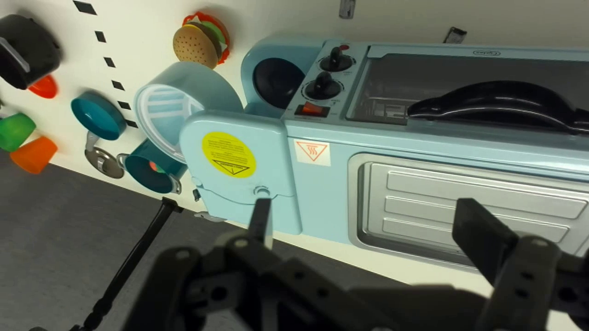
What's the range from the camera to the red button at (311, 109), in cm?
30.2 centimetres
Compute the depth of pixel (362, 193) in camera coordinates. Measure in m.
0.322 metres
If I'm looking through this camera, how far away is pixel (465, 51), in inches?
14.0 inches
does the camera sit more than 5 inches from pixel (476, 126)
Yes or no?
Yes
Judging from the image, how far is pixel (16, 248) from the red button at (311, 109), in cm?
164.0 centimetres
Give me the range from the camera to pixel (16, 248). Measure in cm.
139.1 centimetres
